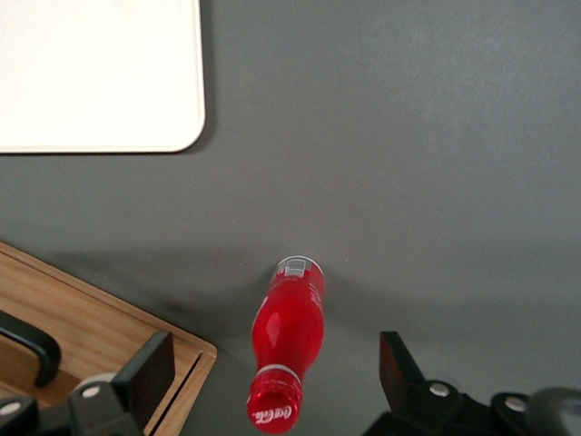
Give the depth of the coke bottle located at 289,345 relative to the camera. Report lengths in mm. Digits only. 211
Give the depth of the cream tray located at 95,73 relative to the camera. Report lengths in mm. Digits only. 325
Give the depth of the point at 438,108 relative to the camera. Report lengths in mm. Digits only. 322
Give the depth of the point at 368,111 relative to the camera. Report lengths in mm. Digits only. 325
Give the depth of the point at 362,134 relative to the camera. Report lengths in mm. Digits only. 329
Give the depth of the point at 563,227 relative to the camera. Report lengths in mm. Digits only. 338
